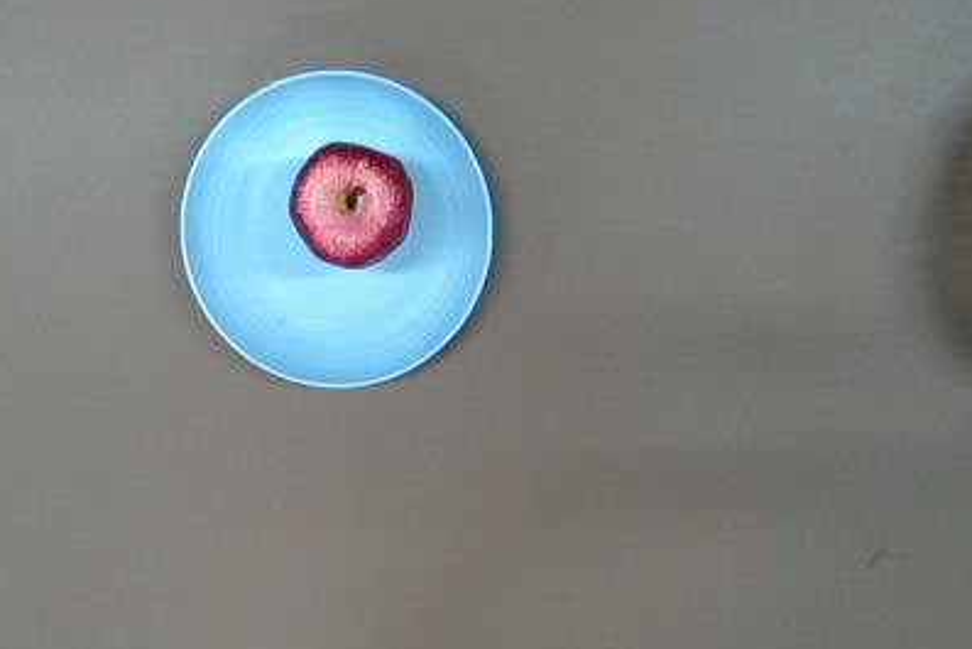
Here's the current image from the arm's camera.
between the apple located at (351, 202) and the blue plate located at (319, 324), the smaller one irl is the apple.
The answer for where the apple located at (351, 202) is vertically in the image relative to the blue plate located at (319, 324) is up.
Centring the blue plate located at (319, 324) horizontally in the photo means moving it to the right.
